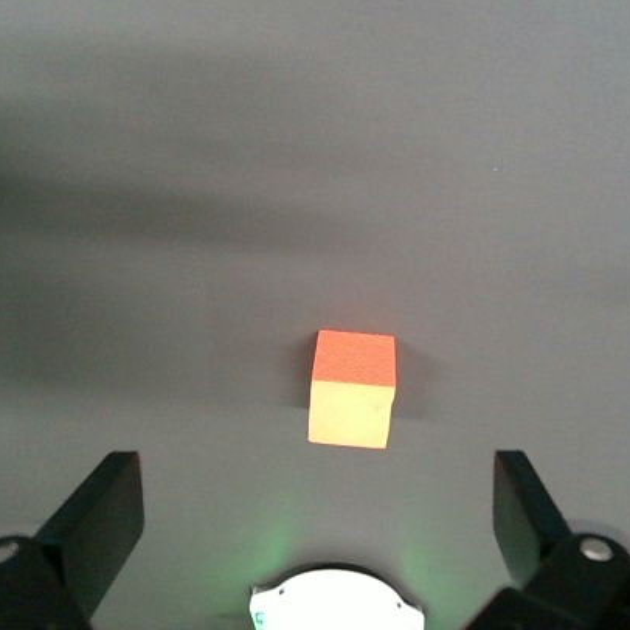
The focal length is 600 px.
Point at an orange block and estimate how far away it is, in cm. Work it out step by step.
Pixel: (353, 385)
Edges: (348, 444), (358, 333)
Size in the image = sqrt((358 - 348)^2 + (444 - 333)^2) = 111 px
Actual size ≈ 8.4 cm
Depth = focal length * actual size / size in the image = 600 * 8.4 / 111 = 45.4 cm
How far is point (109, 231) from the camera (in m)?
0.441
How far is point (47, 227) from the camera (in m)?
0.442
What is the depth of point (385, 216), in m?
0.425
